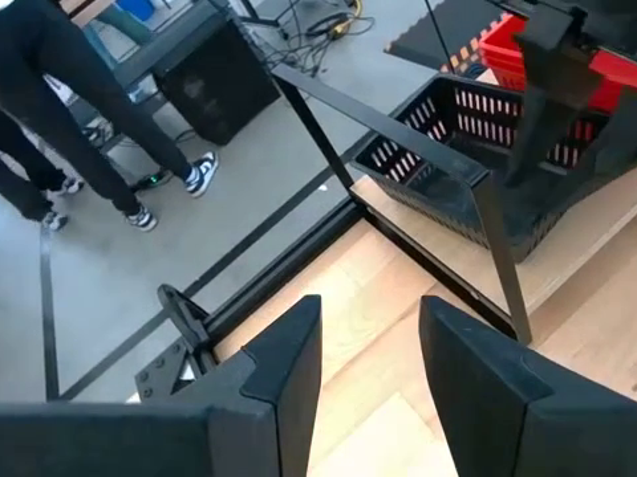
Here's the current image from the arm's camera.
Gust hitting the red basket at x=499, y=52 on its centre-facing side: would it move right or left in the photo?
Right.
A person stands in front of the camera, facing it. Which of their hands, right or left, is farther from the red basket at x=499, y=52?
Right.
